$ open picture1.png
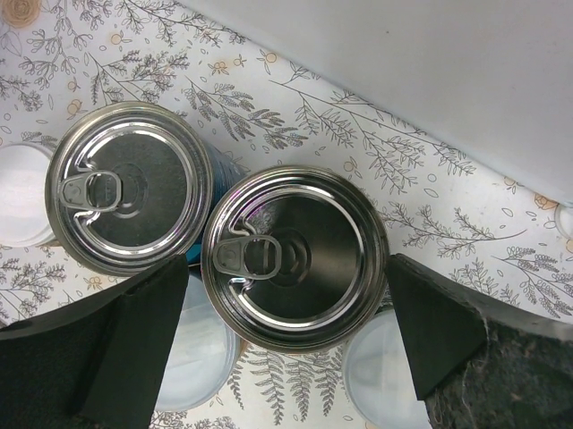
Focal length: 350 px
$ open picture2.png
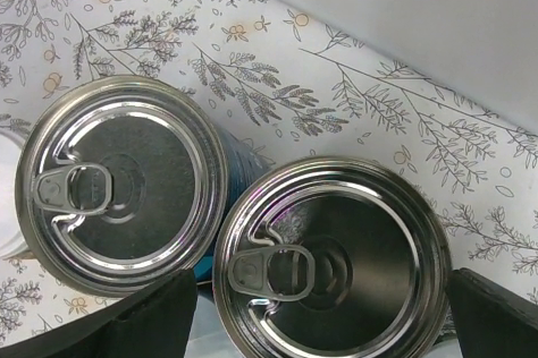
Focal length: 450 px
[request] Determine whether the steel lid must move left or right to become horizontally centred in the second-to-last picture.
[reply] right
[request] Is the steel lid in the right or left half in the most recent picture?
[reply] left
